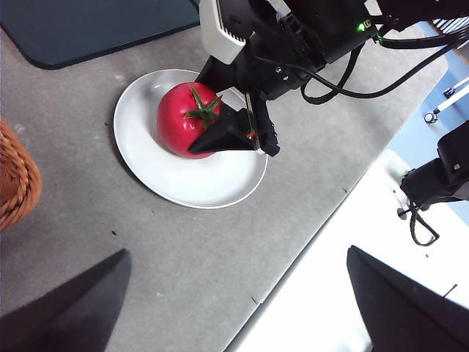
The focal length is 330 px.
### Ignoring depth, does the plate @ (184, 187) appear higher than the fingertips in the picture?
Yes.

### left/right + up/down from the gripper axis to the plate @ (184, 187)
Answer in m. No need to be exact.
The gripper should go 0.06 m to the left and 0.07 m down.

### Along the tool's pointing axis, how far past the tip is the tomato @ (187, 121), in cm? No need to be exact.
That'd be 24 cm.

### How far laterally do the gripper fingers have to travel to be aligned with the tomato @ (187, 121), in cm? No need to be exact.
Maybe 6 cm to the left.

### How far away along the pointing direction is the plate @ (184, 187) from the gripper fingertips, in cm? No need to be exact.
About 24 cm, forward only.

